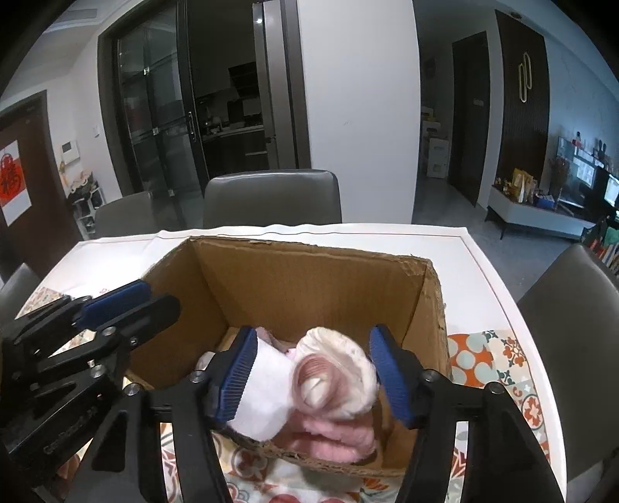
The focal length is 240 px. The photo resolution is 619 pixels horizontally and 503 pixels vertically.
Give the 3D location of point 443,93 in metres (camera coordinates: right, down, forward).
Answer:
(1.756, -2.333, 2.215)

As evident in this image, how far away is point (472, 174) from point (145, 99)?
3185 mm

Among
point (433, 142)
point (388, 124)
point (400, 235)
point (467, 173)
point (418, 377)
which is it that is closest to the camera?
point (418, 377)

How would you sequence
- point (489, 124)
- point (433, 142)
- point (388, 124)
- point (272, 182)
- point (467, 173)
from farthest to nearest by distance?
point (433, 142), point (467, 173), point (489, 124), point (388, 124), point (272, 182)

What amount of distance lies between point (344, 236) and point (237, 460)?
419 mm

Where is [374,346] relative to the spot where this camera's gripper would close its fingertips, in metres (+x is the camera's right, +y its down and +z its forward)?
(0.029, 0.003, -0.018)

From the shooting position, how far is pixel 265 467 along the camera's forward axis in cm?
16.6

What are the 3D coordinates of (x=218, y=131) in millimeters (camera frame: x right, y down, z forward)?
(-1372, -1953, 2860)

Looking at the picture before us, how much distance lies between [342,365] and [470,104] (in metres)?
3.104

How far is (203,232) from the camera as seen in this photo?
0.539 meters

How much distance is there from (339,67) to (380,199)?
757 mm

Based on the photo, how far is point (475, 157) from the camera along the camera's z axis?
78.80 inches

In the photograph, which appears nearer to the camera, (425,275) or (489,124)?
(425,275)

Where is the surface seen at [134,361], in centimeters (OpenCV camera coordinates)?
(-15.3, 8.1, 15.0)

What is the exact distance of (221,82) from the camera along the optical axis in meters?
2.428

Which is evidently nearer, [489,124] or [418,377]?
[418,377]

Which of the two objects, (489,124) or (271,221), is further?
(489,124)

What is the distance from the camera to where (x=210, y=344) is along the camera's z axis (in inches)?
10.34

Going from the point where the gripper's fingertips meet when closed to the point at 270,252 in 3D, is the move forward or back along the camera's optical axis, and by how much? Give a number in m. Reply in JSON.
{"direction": "forward", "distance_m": 0.067}

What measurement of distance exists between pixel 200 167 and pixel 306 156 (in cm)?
72.0

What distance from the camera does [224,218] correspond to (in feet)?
1.871

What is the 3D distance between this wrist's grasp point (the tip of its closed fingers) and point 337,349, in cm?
5.5

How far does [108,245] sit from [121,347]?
0.787 metres

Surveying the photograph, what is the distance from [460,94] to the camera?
1938mm

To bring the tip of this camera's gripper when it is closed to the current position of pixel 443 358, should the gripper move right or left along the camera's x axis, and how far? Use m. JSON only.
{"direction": "right", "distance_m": 0.065}

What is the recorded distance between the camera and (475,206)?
2.147 meters

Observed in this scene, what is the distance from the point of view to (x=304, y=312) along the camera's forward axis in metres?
0.233
